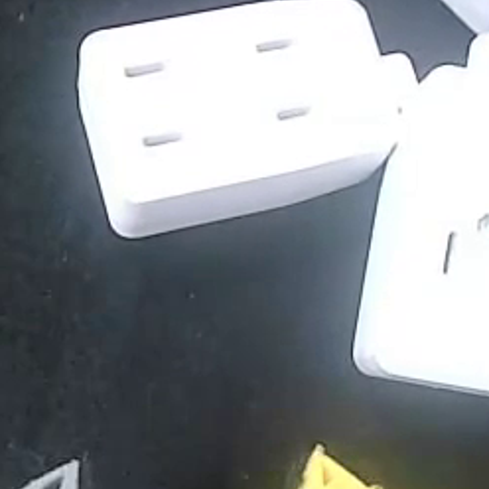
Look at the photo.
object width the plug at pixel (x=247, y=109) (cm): 3
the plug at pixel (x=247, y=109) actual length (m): 0.05
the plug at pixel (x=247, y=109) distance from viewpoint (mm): 139
